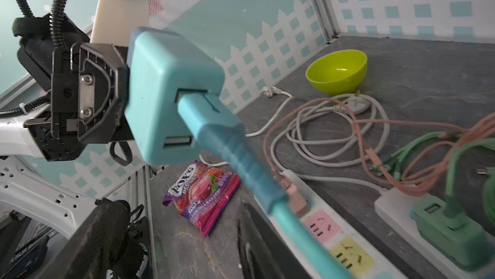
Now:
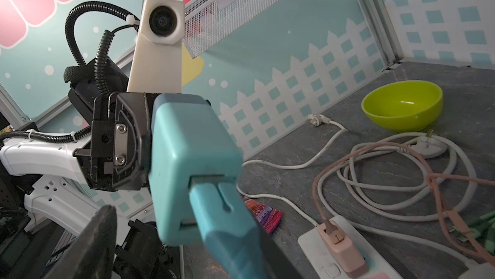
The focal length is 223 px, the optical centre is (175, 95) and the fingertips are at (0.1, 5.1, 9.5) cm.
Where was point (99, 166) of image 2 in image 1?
[61, 123]
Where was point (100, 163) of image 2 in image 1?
[62, 120]
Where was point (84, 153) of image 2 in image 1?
[37, 122]
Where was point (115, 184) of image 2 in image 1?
[82, 137]
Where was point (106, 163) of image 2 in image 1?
[69, 120]
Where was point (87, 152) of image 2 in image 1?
[40, 120]
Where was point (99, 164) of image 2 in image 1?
[61, 121]
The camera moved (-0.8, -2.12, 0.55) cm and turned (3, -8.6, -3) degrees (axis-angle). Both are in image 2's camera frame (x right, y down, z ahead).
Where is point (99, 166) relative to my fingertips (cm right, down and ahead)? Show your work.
Match in image 1: (61, 123)
Lens distortion: small, but non-square pixels can throw off triangulation
Depth: about 18.7 cm
Right of the camera: about -6.3 cm
Down from the camera: about 5.5 cm
Offset = (right, down, depth) - fingertips = (-6.3, 5.5, 18.7) - (0.1, 5.1, 9.5) = (-6.4, 0.4, 9.2) cm
Between the fingers? no
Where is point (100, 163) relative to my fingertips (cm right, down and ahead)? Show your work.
Match in image 1: (62, 120)
Lens distortion: small, but non-square pixels can throw off triangulation
Depth: about 18.7 cm
Right of the camera: about -6.3 cm
Down from the camera: about 5.3 cm
Offset = (right, down, depth) - fingertips = (-6.3, 5.3, 18.7) - (0.1, 5.1, 9.5) = (-6.4, 0.2, 9.2) cm
Between the fingers? no
